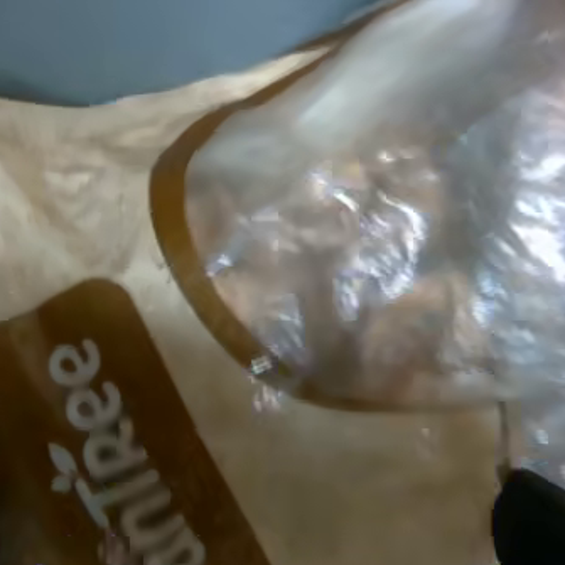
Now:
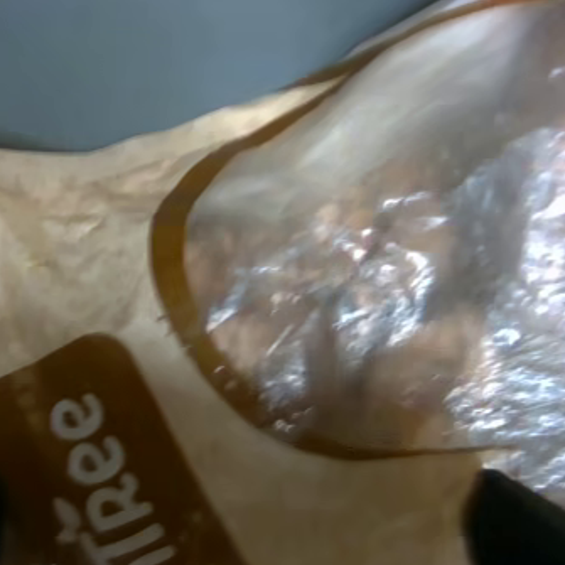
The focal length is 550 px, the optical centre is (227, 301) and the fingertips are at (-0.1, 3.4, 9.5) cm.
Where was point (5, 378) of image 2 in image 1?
[3, 323]
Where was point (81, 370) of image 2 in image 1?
[80, 314]
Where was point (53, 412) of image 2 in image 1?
[51, 357]
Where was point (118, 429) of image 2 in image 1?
[116, 374]
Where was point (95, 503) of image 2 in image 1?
[91, 449]
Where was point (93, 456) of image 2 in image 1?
[91, 401]
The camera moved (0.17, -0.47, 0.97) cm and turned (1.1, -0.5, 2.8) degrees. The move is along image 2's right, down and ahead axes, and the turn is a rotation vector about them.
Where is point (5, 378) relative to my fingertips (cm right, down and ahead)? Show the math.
Same point in image 1: (3, 323)
Lens distortion: small
Without the rotation = (3, 323) rotated by (-1.1, 0.5, -2.8) degrees = (10, 344)
Disparity in y = 344 - 378 = -34 px
Pixels from centre = 344 - 301 = 43 px
Depth = (focal length × move down - pixels from centre × move ahead) / disparity = (550 × (-0.47) - 43 × 0.97) / (-34) = (-258.5 - 41.71) / (-34) = -300.21 / (-34) = 8.8 cm
Right of the camera = (x - centre x) × depth / focal length = (5 - 227) × 8.8 / 550 = -3.6 cm
Down from the camera = (y - centre y) × depth / focal length = (378 - 301) × 8.8 / 550 = 1.2 cm
Offset = (right, down, depth) - fingertips = (-3.6, 1.2, 8.8) - (-0.1, 3.4, 9.5) = (-3.5, -2.2, -0.7) cm
Is that point where the fingertips would close? no
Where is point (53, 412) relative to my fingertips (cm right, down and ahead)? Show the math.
Same point in image 1: (51, 357)
Lens distortion: small
Without the rotation = (51, 357) rotated by (-1.1, 0.5, -2.8) degrees = (59, 376)
Disparity in y = 376 - 412 = -36 px
Pixels from centre = 376 - 301 = 75 px
Depth = (focal length × move down - pixels from centre × move ahead) / disparity = (550 × (-0.47) - 75 × 0.97) / (-36) = (-258.5 - 72.75) / (-36) = -331.25 / (-36) = 9.2 cm
Right of the camera = (x - centre x) × depth / focal length = (53 - 227) × 9.2 / 550 = -2.9 cm
Down from the camera = (y - centre y) × depth / focal length = (412 - 301) × 9.2 / 550 = 1.9 cm
Offset = (right, down, depth) - fingertips = (-2.9, 1.9, 9.2) - (-0.1, 3.4, 9.5) = (-2.8, -1.5, -0.3) cm
Is that point where the fingertips would close? maybe
